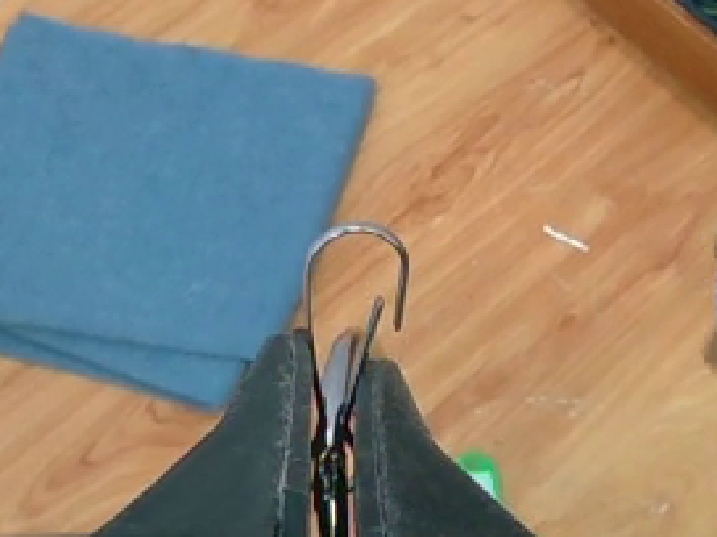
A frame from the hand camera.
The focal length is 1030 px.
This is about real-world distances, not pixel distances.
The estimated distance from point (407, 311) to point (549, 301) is 2.8 inches.
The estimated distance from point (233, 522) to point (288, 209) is 18.6 inches.
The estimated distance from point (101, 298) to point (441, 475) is 18.4 inches.
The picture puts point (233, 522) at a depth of 3.3 inches.
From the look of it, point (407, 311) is 20.8 inches from the camera.
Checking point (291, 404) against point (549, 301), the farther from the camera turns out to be point (549, 301).
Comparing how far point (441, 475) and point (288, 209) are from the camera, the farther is point (288, 209).
